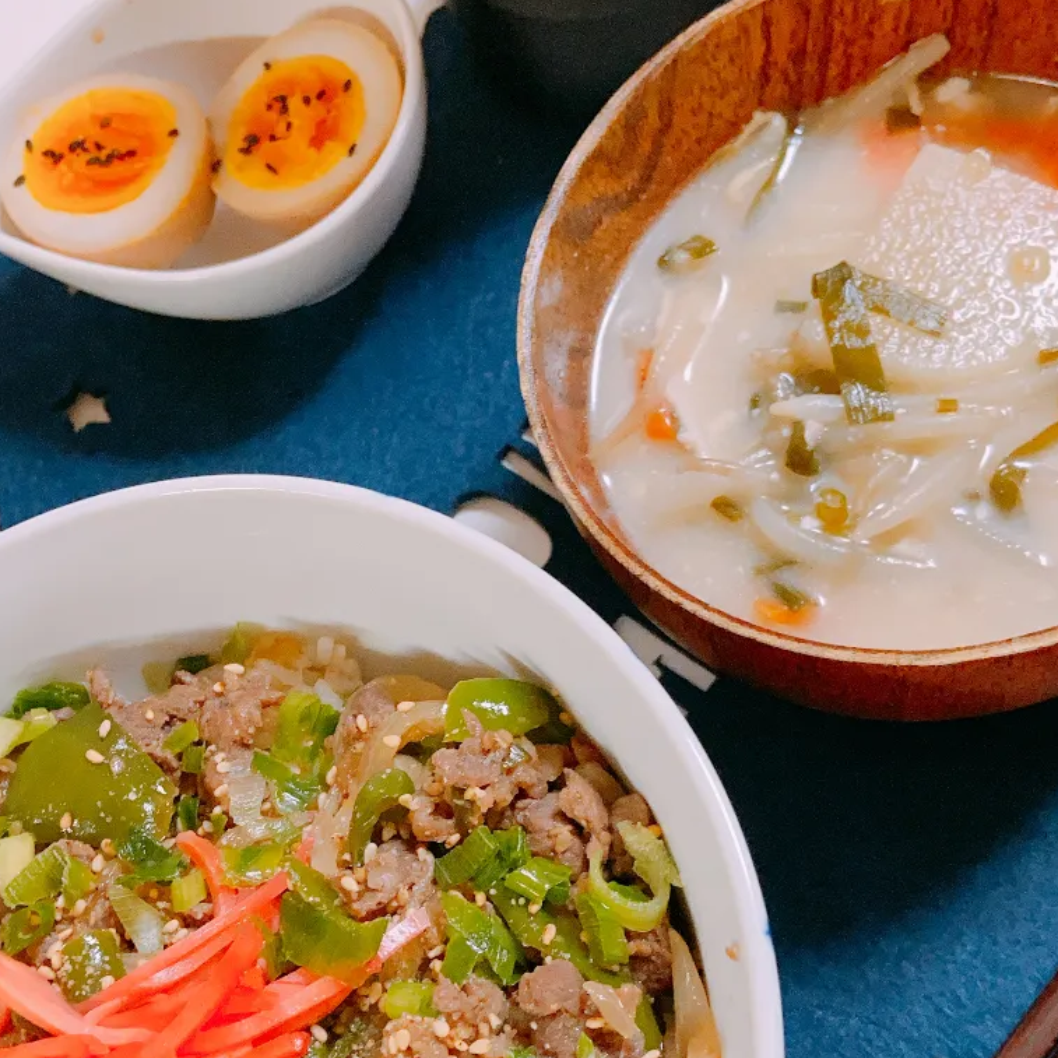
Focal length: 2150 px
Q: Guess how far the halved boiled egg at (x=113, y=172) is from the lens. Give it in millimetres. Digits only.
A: 496
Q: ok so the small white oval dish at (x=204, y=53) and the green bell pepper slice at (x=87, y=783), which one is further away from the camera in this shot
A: small white oval dish
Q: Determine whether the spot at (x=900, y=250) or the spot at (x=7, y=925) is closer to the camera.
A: spot at (x=7, y=925)
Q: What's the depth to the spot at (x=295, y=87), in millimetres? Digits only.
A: 497
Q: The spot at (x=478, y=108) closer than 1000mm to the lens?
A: Yes.
